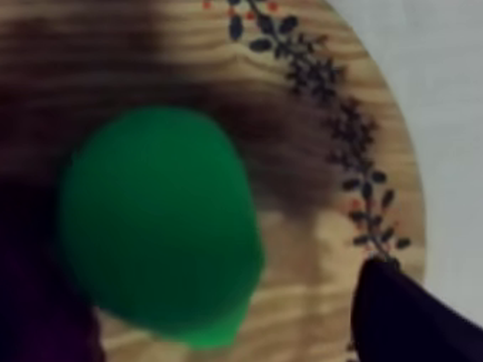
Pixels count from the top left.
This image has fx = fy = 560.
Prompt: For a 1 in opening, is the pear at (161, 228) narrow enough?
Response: no

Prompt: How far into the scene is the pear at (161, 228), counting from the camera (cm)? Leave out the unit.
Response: 13.9

